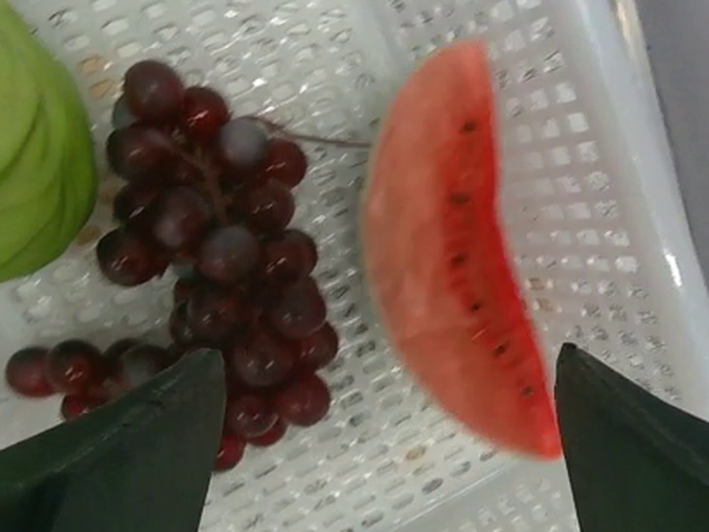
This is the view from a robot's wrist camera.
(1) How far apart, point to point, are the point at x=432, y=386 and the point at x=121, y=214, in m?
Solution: 0.131 m
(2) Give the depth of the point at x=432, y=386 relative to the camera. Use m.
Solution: 0.266 m
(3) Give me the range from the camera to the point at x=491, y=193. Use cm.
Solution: 23.3 cm
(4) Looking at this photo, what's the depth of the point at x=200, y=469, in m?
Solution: 0.131 m
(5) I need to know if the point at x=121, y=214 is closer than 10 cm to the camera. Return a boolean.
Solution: False
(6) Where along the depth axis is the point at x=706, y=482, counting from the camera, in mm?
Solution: 75 mm
